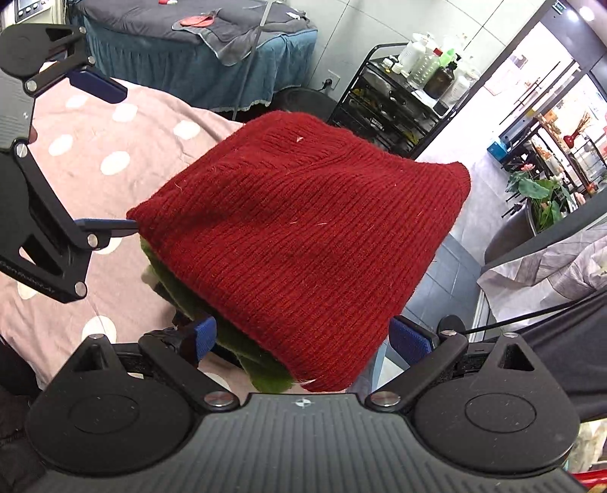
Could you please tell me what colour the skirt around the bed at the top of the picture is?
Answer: The skirt around that bed is teal blue.
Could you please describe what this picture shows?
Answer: A wrist-mounted or hand-held gripper faces a folded red ribbed knit item resting on something green above a pink polka-dot cover, with another gripper at the left and a bed, a black cart of bottles and a doorway in the background.
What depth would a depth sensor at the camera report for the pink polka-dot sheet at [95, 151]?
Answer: 40.2 centimeters
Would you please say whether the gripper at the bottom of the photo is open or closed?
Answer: The gripper is open, with its two blue-tipped fingers spread apart.
